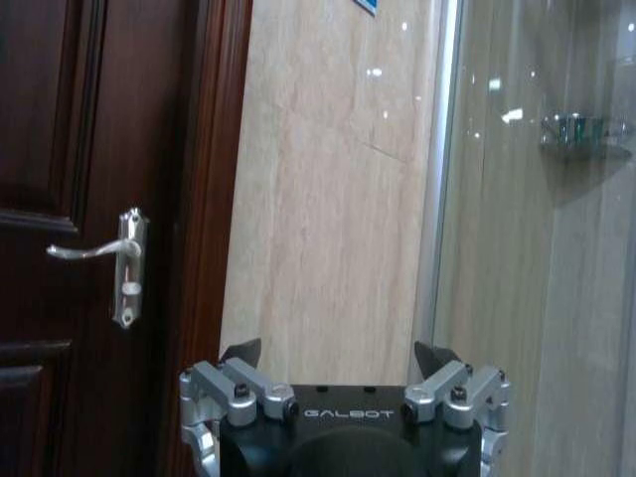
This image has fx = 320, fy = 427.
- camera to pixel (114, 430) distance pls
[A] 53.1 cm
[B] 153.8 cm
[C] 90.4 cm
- A
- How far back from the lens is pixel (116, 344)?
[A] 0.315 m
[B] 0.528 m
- B
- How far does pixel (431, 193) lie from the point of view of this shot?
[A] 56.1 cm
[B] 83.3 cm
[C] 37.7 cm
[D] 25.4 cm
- B
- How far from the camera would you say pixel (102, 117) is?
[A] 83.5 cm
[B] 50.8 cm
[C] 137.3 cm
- B
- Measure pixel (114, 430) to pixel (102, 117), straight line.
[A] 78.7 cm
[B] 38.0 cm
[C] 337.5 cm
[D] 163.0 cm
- B
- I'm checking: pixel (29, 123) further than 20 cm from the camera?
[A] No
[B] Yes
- B
